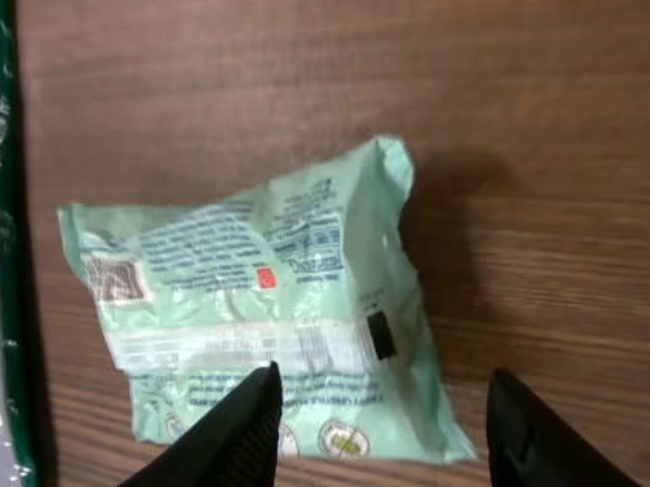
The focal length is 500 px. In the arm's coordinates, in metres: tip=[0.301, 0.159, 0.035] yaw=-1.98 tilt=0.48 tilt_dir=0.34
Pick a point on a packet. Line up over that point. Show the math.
Packet: pixel (253, 279)
Spot straight below the gripper: (431, 332)
Offset right in the picture ≈ -0.040 m
Offset up in the picture ≈ 0.014 m
Picture right, in the arm's axes = (cos(yaw), sin(yaw)) = (cos(-1.98), sin(-1.98)) = (-0.398, -0.917)
Picture up, in the arm's axes = (-sin(yaw), cos(yaw)) = (0.917, -0.398)
Move = offset right * picture right + offset up * picture up = -0.040 * (-0.398, -0.917) + 0.014 * (0.917, -0.398) = (0.029, 0.031) m
Target = tip + move = (0.301, 0.159) + (0.029, 0.031) = (0.330, 0.190) m
Distance to move = sqrt(0.029^2 + 0.031^2) = 0.042 m
Lined up before moving (within 0.02 m)? 0.042 >= 0.02, so no
